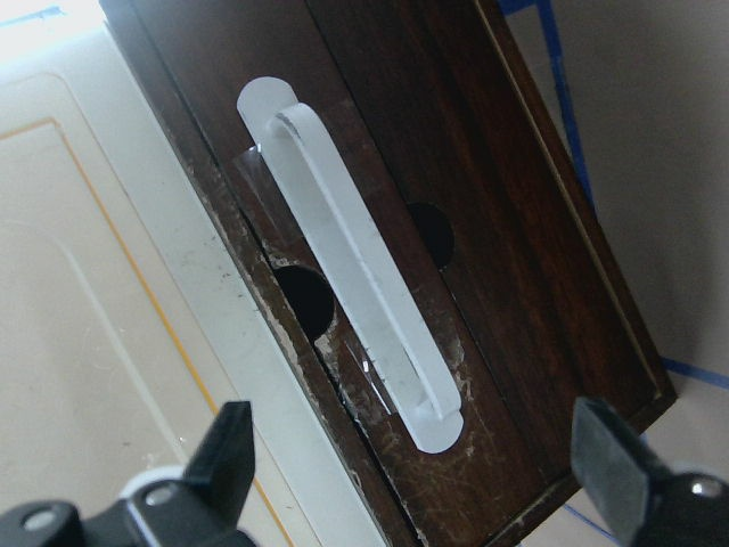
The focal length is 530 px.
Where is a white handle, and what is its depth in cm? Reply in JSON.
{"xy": [300, 153], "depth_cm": 24.7}
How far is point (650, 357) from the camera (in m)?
0.338
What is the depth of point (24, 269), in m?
0.224
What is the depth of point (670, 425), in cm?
37.0
